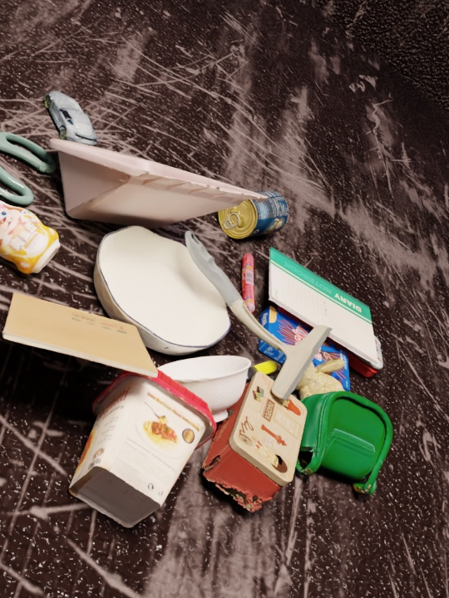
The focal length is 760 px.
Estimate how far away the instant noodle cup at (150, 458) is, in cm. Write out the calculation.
Edges: (178, 383), (90, 507)
True size ≈ 15.4 cm
Apparent size = sqrt((178 - 90)^2 + (507 - 383)^2) = 152 px
Distance from the camera = focal length * true size / apparent size = 760 * 15.4 / 152 = 77.0 cm
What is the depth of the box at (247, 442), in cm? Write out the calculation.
Edges: (294, 396), (230, 497)
True size ≈ 14.4 cm
Apparent size = sqrt((294 - 230)^2 + (497 - 396)^2) = 120 px
Distance from the camera = focal length * true size / apparent size = 760 * 14.4 / 120 = 91.2 cm
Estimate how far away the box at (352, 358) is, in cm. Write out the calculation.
Edges: (280, 307), (369, 378)
True size ≈ 18.4 cm
Apparent size = sqrt((369 - 280)^2 + (378 - 307)^2) = 114 px
Distance from the camera = focal length * true size / apparent size = 760 * 18.4 / 114 = 122.7 cm
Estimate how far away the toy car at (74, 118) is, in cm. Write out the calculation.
Edges: (57, 91), (83, 144)
True size ≈ 9.0 cm
Apparent size = sqrt((83 - 57)^2 + (144 - 91)^2) = 59 px
Distance from the camera = focal length * true size / apparent size = 760 * 9.0 / 59 = 115.9 cm
